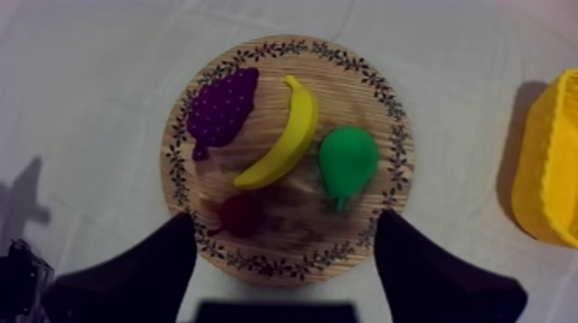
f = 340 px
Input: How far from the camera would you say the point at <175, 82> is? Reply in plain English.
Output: Roughly 418 mm from the viewpoint.
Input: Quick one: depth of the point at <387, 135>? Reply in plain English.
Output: I'd say 384 mm.
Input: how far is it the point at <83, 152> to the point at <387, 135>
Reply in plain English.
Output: They're about 415 mm apart.
